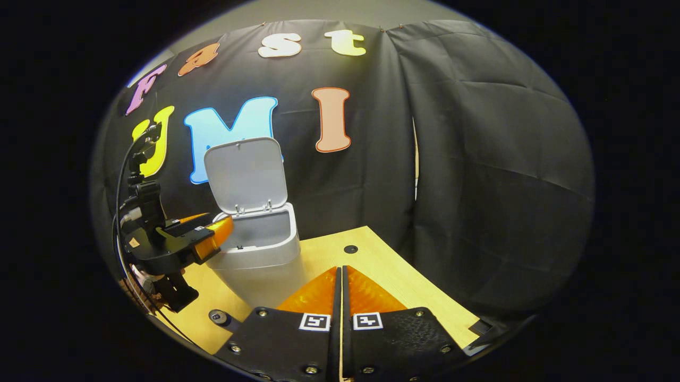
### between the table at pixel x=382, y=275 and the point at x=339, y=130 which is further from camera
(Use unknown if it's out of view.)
the point at x=339, y=130

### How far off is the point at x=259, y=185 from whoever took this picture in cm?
approximately 37.3 cm

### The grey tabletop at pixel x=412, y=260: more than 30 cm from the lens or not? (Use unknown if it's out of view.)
unknown

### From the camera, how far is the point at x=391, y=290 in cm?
approximately 40.4 cm

